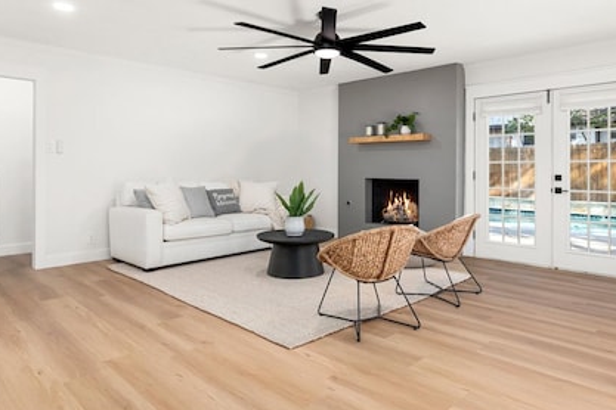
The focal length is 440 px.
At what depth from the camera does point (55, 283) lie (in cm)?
429

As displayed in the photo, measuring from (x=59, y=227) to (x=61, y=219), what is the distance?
98mm

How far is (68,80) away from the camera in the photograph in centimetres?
496

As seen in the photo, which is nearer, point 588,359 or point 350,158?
point 588,359

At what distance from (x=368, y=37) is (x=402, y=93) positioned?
110 inches

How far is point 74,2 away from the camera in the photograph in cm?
348

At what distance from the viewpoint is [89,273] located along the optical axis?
4.69 meters

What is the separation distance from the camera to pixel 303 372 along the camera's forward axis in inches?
97.1

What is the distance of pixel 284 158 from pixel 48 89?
3.52 m

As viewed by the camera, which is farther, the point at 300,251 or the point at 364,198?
the point at 364,198

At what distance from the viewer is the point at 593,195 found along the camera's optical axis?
15.0 feet

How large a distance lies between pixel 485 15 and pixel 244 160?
4.12m

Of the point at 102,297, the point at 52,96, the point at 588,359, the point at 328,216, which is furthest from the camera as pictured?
the point at 328,216

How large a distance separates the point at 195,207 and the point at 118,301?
6.07ft

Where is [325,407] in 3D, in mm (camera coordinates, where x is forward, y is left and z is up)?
(2112, -85, -929)

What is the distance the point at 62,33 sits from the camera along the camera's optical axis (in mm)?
4300

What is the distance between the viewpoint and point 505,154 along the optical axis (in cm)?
517

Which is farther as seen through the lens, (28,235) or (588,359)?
(28,235)

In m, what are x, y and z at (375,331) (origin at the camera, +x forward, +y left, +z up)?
(3.04, -0.46, -0.84)

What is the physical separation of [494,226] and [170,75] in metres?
4.56

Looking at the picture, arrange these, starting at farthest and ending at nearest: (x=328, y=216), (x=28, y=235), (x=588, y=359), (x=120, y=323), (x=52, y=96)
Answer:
(x=328, y=216) → (x=28, y=235) → (x=52, y=96) → (x=120, y=323) → (x=588, y=359)

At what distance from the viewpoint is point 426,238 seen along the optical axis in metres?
3.57

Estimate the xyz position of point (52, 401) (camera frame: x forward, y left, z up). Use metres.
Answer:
(2.18, 1.19, -0.91)
